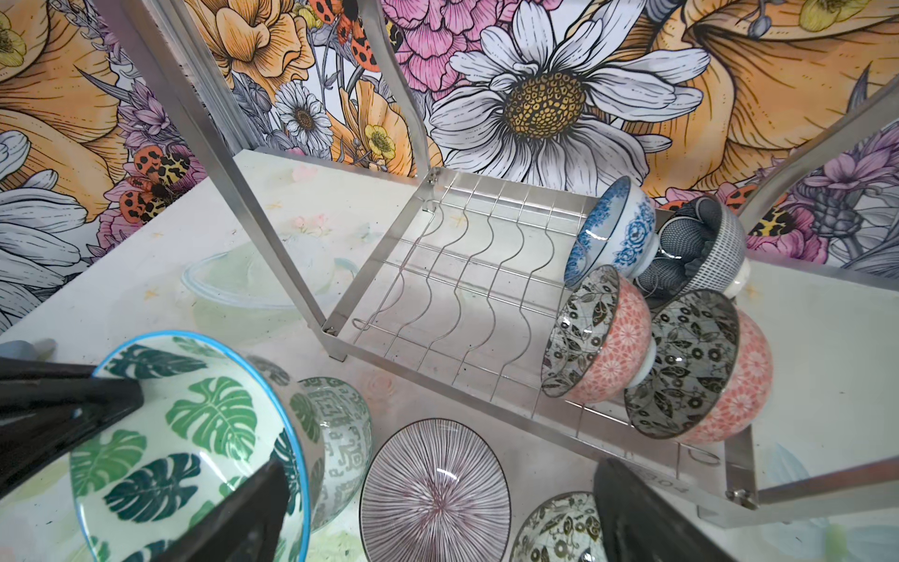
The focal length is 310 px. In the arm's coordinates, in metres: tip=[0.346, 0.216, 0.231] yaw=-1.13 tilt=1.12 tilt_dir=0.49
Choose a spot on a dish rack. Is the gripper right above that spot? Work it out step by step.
Dish rack: at (445, 311)
Going straight down, the gripper lands at: (460, 525)
Gap right in the picture ≈ -0.012 m
Gap up in the picture ≈ 0.210 m
Picture right, in the arm's axes = (cos(yaw), sin(yaw)) = (cos(-1.13), sin(-1.13)) = (0.427, -0.904)
Picture up, in the arm's axes = (-sin(yaw), cos(yaw)) = (0.904, 0.427)
Move = gap right * picture right + gap up * picture up = -0.012 * (0.427, -0.904) + 0.210 * (0.904, 0.427) = (0.185, 0.101) m
Goal = tip + move = (0.346, 0.216) + (0.185, 0.101) = (0.531, 0.317) m
Distance to move = sqrt(0.185^2 + 0.101^2) = 0.211 m
Lined up (within 0.02 m)? 0.211 >= 0.02, so no
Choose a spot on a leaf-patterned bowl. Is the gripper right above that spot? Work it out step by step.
Leaf-patterned bowl: at (157, 469)
Going straight down, the gripper lands at: (460, 525)
Gap right in the picture ≈ -0.150 m
Gap up in the picture ≈ 0.015 m
Picture right, in the arm's axes = (cos(yaw), sin(yaw)) = (cos(-1.13), sin(-1.13)) = (0.427, -0.904)
Picture up, in the arm's axes = (-sin(yaw), cos(yaw)) = (0.904, 0.427)
Move = gap right * picture right + gap up * picture up = -0.150 * (0.427, -0.904) + 0.015 * (0.904, 0.427) = (-0.050, 0.142) m
Goal = tip + move = (0.346, 0.216) + (-0.050, 0.142) = (0.296, 0.358) m
Distance to move = sqrt((-0.050)^2 + 0.142^2) = 0.151 m
Lined up (within 0.02 m)? 0.151 >= 0.02, so no
